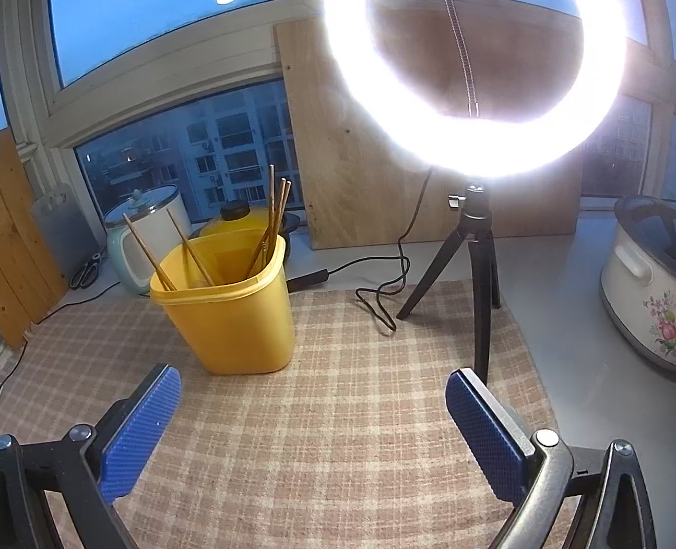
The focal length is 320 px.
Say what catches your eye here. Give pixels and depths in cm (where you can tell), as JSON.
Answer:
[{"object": "tripod", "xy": [478, 275], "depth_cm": 29.3}, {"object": "flowered cooker", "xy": [668, 296]}]

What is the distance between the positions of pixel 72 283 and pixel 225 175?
1.573ft

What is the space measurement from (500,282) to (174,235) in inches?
22.28

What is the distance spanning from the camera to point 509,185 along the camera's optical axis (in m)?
0.51

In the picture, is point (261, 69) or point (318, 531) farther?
point (261, 69)

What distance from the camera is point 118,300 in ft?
1.73

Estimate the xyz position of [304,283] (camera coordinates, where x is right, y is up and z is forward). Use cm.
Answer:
(-5.1, -1.4, 49.5)

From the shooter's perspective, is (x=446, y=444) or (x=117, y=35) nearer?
(x=446, y=444)

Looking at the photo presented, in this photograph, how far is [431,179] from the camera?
51.8 centimetres

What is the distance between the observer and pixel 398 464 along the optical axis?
0.857ft

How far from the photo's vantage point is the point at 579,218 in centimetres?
58.4

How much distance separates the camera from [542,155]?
196 mm

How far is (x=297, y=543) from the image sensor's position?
0.20 metres

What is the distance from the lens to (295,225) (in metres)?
0.52

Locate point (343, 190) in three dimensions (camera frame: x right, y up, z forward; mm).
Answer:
(10, 144, 538)

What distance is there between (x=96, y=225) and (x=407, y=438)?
88.7 cm

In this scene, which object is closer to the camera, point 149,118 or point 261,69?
point 261,69

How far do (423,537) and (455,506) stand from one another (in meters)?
0.04
